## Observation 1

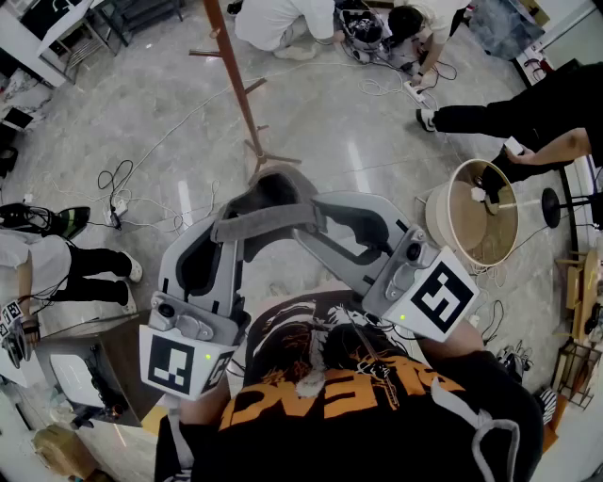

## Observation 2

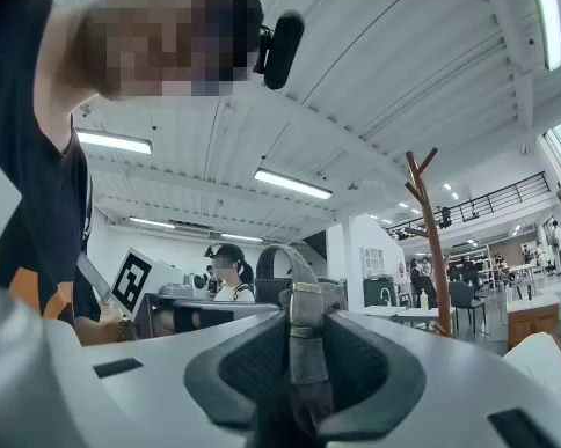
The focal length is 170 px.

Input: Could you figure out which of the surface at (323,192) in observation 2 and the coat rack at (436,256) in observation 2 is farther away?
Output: the surface at (323,192) in observation 2
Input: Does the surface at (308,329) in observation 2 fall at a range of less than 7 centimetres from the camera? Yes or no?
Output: no
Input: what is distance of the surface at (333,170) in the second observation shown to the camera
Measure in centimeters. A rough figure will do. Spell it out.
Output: two hundred forty-eight centimetres
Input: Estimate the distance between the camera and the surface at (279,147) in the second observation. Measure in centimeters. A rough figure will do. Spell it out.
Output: two hundred eleven centimetres
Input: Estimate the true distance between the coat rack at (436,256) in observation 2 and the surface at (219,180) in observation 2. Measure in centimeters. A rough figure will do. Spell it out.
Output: three hundred centimetres
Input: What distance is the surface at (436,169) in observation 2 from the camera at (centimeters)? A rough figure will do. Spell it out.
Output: one hundred ninety-two centimetres
